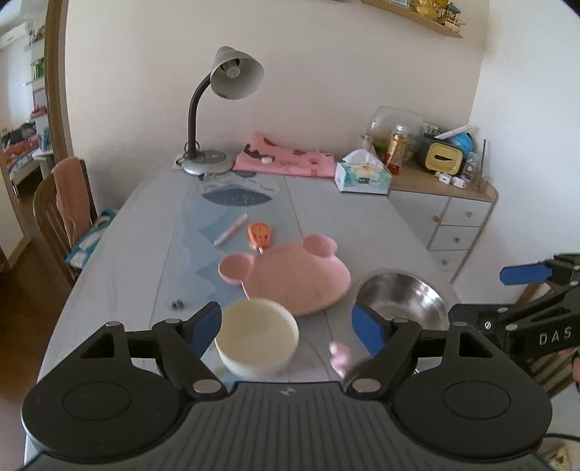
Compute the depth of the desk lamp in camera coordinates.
It's about 0.764 m away.
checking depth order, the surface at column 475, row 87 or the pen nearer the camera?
Looks like the pen.
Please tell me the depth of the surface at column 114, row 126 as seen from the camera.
The camera is 0.881 m from the surface at column 114, row 126.
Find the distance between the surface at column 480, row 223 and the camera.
The depth is 1.010 m.
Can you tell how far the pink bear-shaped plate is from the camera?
Close to 0.499 m.
